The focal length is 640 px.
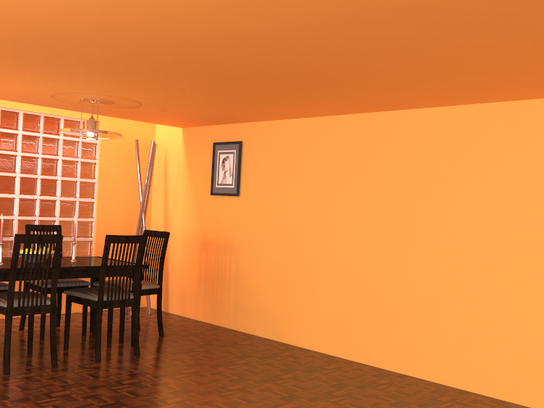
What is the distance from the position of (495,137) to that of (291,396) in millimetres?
1892

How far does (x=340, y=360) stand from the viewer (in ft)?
14.4

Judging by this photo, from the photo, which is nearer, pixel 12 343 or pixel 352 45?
pixel 352 45

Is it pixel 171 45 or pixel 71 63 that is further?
pixel 71 63

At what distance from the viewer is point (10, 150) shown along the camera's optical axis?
5.25 metres

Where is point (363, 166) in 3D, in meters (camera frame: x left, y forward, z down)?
(-0.63, 4.42, -0.26)

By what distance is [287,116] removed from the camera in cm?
482

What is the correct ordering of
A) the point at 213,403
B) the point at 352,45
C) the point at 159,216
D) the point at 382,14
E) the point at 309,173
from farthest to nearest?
the point at 159,216
the point at 309,173
the point at 213,403
the point at 352,45
the point at 382,14

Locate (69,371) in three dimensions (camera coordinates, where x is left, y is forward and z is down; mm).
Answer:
(1190, 3756, 986)

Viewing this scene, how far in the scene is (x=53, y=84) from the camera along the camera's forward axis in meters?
3.97

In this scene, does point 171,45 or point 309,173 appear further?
point 309,173

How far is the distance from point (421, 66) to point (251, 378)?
2.05 m

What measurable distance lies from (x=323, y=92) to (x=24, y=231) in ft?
9.82

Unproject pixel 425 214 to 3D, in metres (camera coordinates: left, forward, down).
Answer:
(-0.97, 4.06, 0.07)

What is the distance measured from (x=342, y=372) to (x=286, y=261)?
109cm

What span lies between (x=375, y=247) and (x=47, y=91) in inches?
95.2

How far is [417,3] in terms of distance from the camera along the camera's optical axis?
2.09 metres

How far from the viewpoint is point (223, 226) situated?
5450 millimetres

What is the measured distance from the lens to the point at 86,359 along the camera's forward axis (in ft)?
13.3

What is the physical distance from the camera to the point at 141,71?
343 cm

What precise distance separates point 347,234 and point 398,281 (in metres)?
0.52

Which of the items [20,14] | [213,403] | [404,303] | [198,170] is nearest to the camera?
[20,14]

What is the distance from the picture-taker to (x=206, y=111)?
4790 mm
